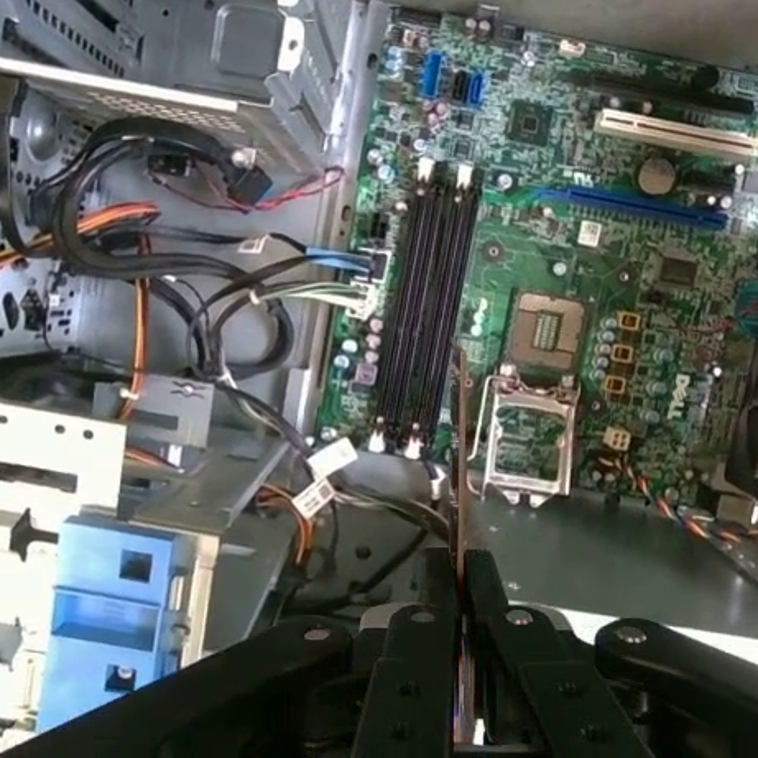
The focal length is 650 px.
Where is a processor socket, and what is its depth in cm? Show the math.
Location: (533, 321)
Edges: (539, 367), (551, 297)
Size in pixels = √((551 − 539)² + (367 − 297)²) = 71 px
Actual size ≈ 4.0 cm
Distance = focal length × actual size / size in pixels = 650 × 4.0 / 71 = 36.6 cm
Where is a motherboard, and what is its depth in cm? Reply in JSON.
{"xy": [607, 265], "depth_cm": 36.5}
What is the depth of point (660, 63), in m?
0.352
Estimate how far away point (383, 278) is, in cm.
35.7
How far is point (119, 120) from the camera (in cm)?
26.8
